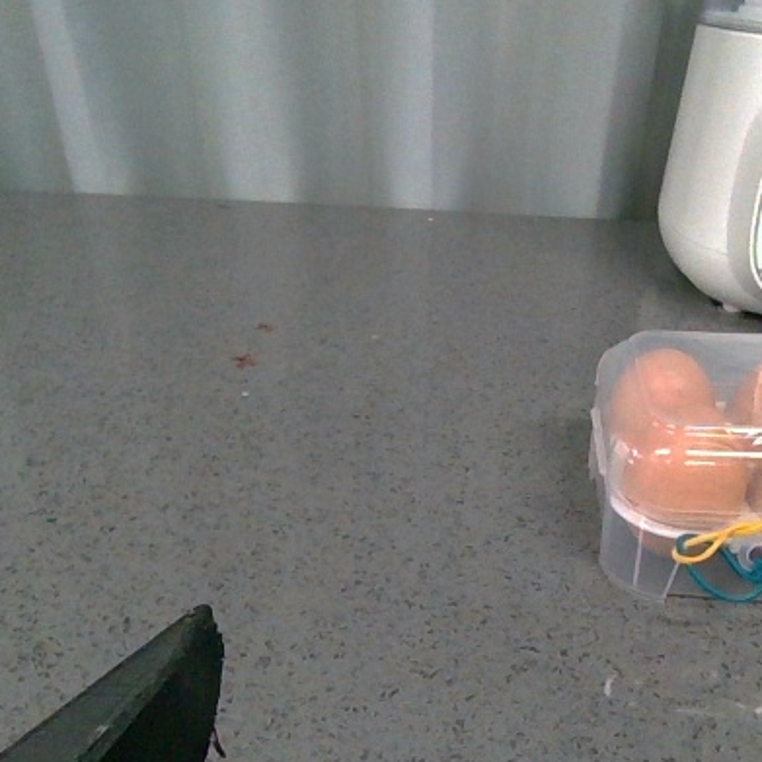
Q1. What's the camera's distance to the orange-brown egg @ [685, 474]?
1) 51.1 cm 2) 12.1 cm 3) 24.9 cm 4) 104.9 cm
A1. 3) 24.9 cm

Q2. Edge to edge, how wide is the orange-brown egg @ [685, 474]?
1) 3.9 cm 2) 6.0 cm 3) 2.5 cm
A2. 1) 3.9 cm

